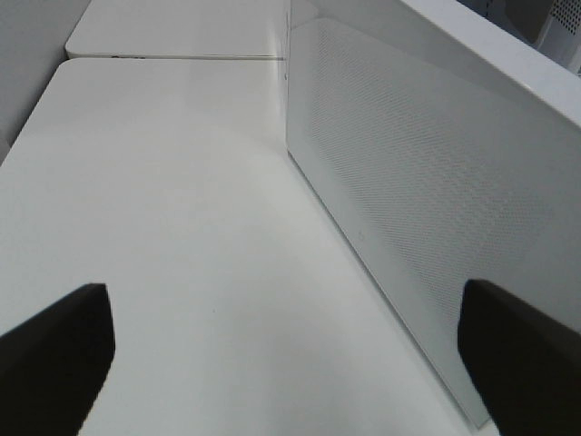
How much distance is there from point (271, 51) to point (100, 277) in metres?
0.457

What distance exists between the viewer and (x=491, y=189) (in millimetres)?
251

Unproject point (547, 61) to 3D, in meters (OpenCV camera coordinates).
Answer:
(0.130, -0.069, 0.227)

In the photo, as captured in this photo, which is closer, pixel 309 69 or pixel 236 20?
pixel 309 69

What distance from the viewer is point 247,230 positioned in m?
0.474

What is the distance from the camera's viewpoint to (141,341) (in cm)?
38.8

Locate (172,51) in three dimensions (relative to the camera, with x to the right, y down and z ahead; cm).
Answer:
(-18.8, -23.6, 72.6)

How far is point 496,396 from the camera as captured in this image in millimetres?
104

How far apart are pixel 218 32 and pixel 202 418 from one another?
2.040 feet

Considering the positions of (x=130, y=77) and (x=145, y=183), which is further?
(x=130, y=77)

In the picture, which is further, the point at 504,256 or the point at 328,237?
the point at 328,237

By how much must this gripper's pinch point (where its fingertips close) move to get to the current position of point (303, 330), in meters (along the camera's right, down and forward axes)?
(0.013, 0.085, 0.276)

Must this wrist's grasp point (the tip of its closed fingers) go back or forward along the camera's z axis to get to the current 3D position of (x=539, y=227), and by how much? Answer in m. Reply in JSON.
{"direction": "forward", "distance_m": 0.107}

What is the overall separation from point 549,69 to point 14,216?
503 mm

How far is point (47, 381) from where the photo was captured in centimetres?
9.0

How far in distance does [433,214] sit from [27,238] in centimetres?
40.0

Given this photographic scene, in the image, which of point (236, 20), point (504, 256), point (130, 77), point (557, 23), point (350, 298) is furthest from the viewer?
point (236, 20)

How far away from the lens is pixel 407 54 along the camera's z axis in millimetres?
284

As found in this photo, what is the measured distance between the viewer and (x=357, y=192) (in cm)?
41.0

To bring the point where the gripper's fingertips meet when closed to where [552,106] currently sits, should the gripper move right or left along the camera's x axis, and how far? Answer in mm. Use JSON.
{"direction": "right", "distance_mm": 117}

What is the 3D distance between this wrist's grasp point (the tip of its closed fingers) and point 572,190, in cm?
15.6

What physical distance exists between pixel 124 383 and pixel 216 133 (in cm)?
32.5

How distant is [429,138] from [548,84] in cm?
8.4

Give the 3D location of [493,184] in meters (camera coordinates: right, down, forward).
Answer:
(0.113, -0.007, 0.249)

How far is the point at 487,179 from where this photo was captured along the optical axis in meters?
0.252

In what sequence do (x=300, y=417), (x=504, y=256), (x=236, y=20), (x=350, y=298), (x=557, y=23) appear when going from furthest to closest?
1. (x=236, y=20)
2. (x=557, y=23)
3. (x=350, y=298)
4. (x=300, y=417)
5. (x=504, y=256)

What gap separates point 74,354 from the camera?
0.328 feet
